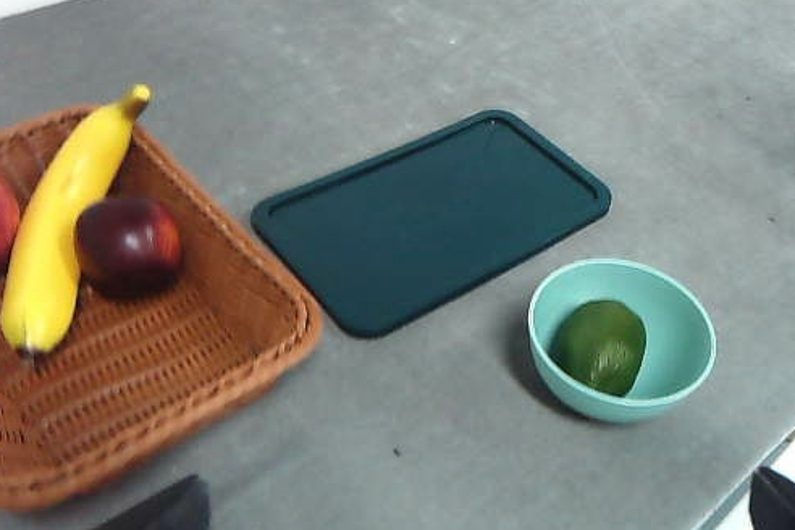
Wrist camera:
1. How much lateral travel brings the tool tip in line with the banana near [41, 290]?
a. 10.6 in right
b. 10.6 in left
b. 10.6 in left
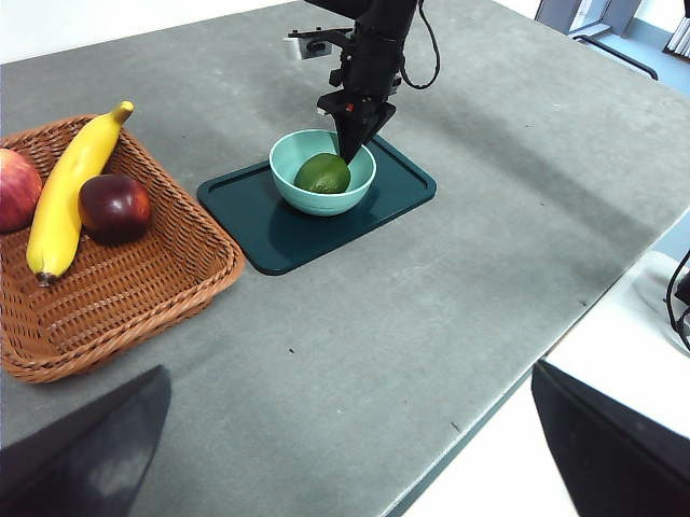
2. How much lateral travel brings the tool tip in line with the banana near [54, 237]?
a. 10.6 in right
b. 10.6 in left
b. 10.6 in left
